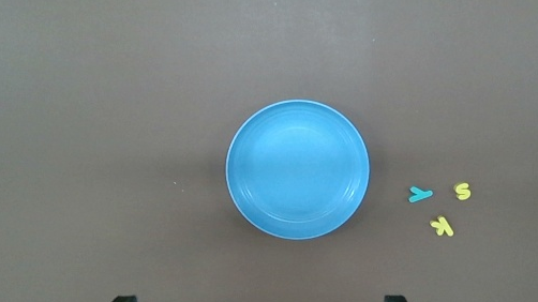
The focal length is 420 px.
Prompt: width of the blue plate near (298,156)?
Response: 197 mm.

